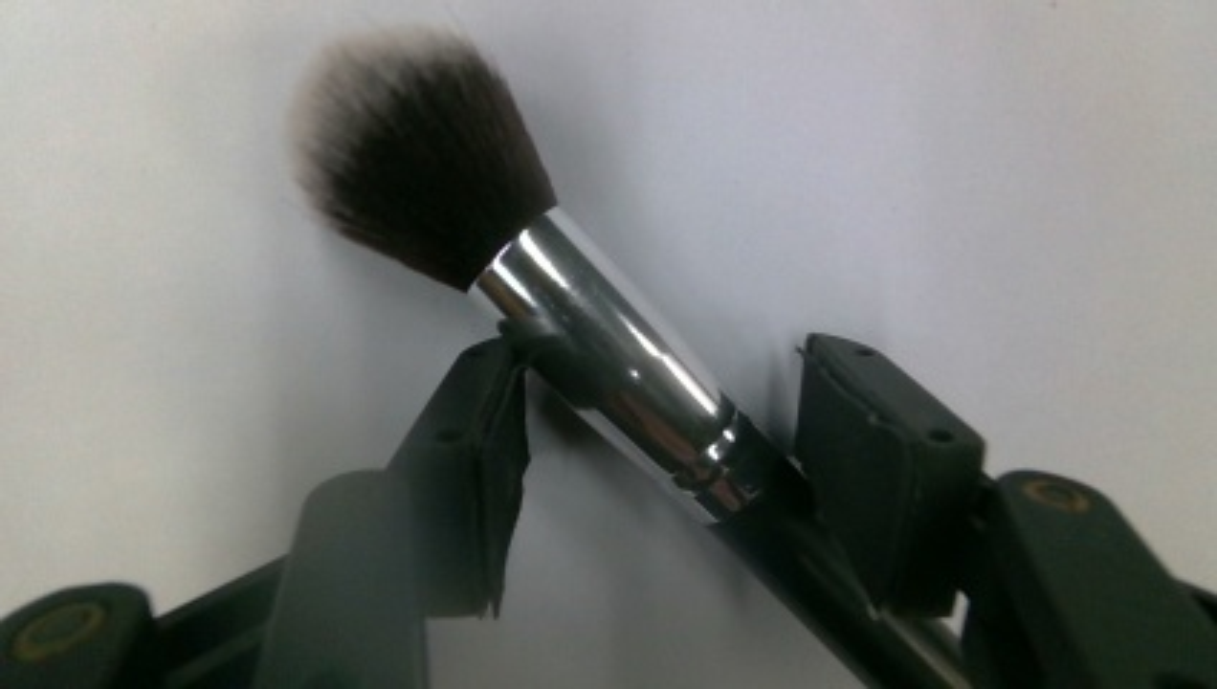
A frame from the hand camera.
**Question:** For this image, determine the depth of the silver ferrule. I need it in inches. Reply in plain English.
**Answer:** The distance from the camera to the silver ferrule is 3.1 inches.

**Question:** Estimate the physical length of the silver ferrule from the picture. I need it in inches. Reply in plain English.
**Answer:** Tip to tip, the silver ferrule measures about 1.8 inches.

**Question:** What's the distance from my viewpoint to the makeup brush located at (423, 179) in inches? Reply in plain English.
**Answer:** The depth of the makeup brush located at (423, 179) is 3.1 inches.

**Question:** Grasp planning: width of the silver ferrule in inches? Reply in plain English.
**Answer:** The real-world width of the silver ferrule is close to 0.6 inches.

